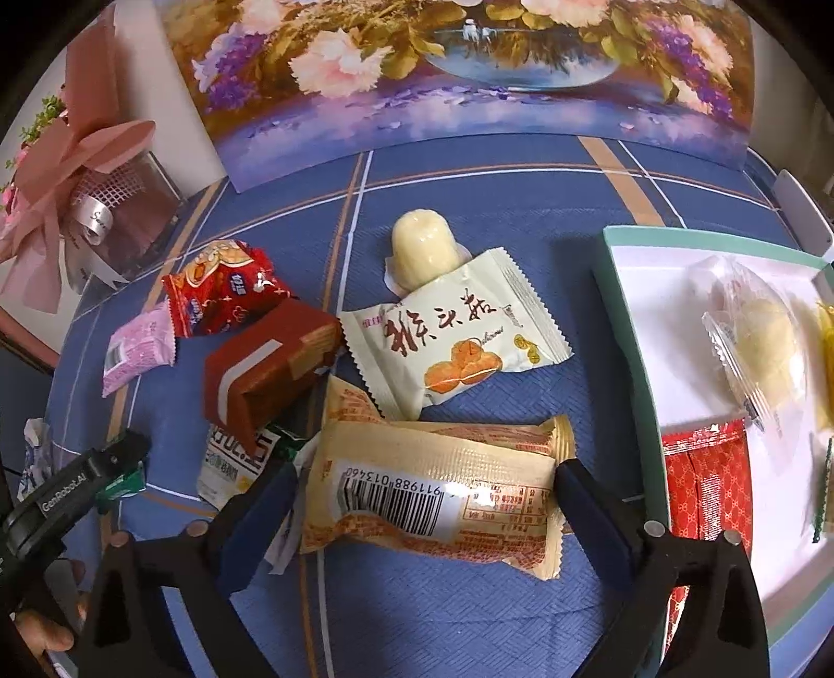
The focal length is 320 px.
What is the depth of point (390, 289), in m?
0.17
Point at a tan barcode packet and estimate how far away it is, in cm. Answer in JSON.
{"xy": [438, 491], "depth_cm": 9.0}
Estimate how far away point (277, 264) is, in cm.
20.0
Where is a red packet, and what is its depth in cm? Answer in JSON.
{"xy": [224, 292], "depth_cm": 16.0}
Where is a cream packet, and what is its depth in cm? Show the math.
Pixel: (454, 334)
Edges: (363, 376), (541, 298)
Span in the image = sqrt((541 - 363)**2 + (376 - 298)**2) = 194 px
Actual span ~ 8.7 cm
Distance from the camera = focal length * actual span / span in the image = 320 * 8.7 / 194 = 14.4 cm
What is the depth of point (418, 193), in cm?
20.1
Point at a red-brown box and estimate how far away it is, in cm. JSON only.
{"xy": [266, 365], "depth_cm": 12.0}
